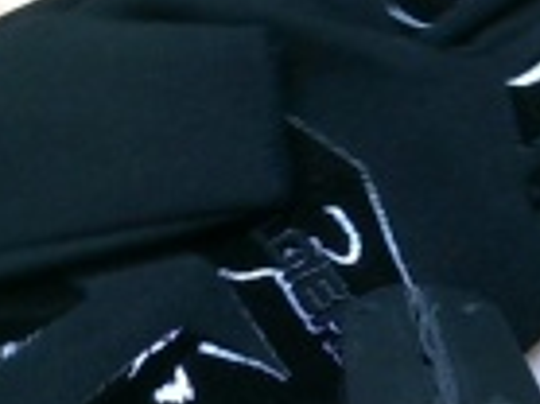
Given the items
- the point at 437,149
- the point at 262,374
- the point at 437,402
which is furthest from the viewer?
the point at 437,149

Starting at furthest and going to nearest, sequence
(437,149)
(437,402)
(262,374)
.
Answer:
(437,149), (262,374), (437,402)

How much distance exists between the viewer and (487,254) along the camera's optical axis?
11.1cm

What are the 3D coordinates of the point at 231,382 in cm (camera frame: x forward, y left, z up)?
(10.3, 0.5, -2.2)

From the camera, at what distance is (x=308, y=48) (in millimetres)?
144

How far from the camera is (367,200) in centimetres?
12.1

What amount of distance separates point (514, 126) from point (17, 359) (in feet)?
0.255

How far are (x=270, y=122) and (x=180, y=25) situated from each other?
0.105ft

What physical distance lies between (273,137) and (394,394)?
0.060m

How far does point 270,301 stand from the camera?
0.111m

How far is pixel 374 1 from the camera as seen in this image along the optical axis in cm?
15.1

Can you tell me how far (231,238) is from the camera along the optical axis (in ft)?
0.392

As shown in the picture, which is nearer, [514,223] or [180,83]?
[514,223]

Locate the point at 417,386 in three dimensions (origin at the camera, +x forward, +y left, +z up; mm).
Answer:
(78, -14, -18)

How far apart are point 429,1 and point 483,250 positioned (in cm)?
5.5

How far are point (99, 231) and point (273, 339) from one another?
3.0cm

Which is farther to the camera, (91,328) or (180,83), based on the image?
(180,83)

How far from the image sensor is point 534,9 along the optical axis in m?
0.145

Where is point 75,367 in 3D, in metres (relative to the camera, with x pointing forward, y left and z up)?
(0.106, 0.024, -0.021)

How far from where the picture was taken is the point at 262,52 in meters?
0.142

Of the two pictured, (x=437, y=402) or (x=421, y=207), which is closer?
(x=437, y=402)

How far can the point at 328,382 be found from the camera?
10.3 cm
